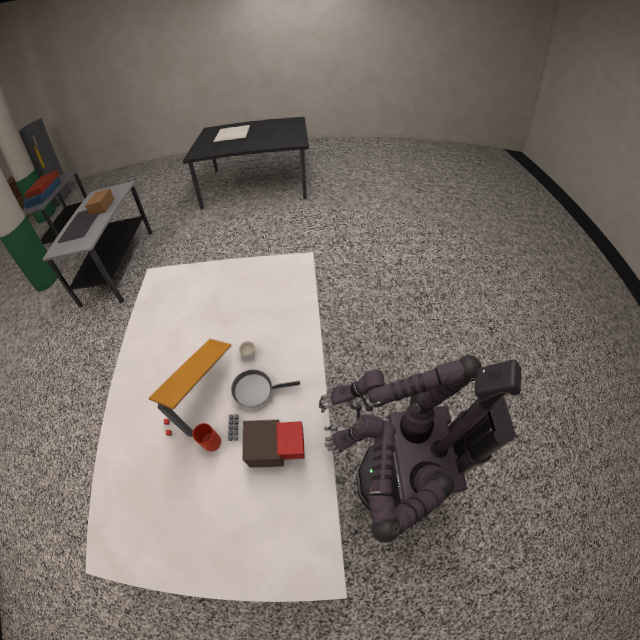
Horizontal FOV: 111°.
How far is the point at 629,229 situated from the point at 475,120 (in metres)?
3.723

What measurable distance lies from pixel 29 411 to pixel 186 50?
19.208ft

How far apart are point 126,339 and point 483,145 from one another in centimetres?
735.6

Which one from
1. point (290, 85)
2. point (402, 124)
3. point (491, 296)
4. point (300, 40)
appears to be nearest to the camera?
point (491, 296)

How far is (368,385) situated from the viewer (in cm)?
119.2

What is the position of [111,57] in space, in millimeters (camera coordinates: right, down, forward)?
(-3751, -4723, 3735)

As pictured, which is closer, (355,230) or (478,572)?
(478,572)

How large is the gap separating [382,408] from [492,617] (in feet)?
6.128

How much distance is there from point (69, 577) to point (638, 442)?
16.959ft

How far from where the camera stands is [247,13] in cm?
366.0

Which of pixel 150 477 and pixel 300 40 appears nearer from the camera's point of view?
pixel 150 477

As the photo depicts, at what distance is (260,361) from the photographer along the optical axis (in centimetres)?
173.2

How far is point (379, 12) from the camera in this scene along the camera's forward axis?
3.764 m

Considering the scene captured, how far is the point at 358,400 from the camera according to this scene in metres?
2.496

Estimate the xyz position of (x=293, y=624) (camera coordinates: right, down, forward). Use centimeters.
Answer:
(-17.0, 195.3, 147.2)

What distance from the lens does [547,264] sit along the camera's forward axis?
137.09 inches

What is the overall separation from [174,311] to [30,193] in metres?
3.721

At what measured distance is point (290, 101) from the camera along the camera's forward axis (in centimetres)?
508.7

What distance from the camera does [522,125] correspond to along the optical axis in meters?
5.369

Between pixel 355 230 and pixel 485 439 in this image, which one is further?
pixel 355 230

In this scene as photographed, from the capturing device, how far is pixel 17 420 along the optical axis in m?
2.251

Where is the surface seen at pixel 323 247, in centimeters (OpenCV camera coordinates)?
(3.9, -80.8, 361.6)

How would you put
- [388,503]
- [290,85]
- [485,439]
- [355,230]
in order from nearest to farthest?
[388,503], [485,439], [355,230], [290,85]
